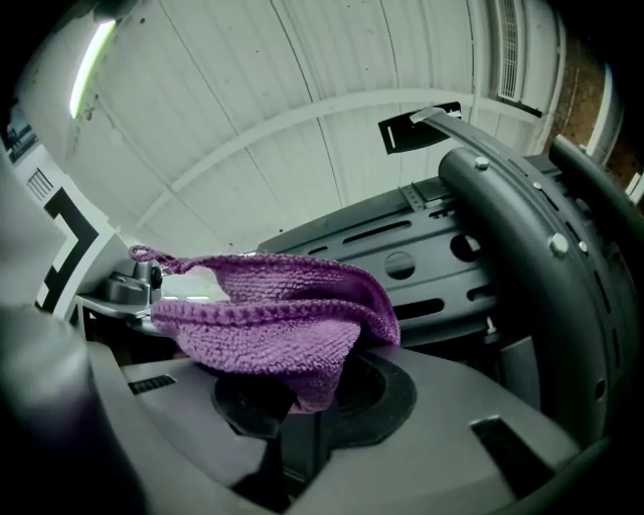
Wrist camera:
* **the surface at (329, 189) distance from viewpoint (mm):** 1629
* **sensor-to-surface at (441, 263) distance (mm):** 116
* **which farther the surface at (226, 336) vs the surface at (213, 143):** surface at (213, 143)
* **real distance the cloth @ (273, 322) to the surface at (213, 143) (mm):** 1841
* **the surface at (226, 336) to the surface at (293, 221) straight line (mm):** 2095
* **camera-to-cloth @ (273, 322) distance (mm):** 49
* **Euclidean distance the surface at (441, 263) to the surface at (372, 264) (mm):** 65
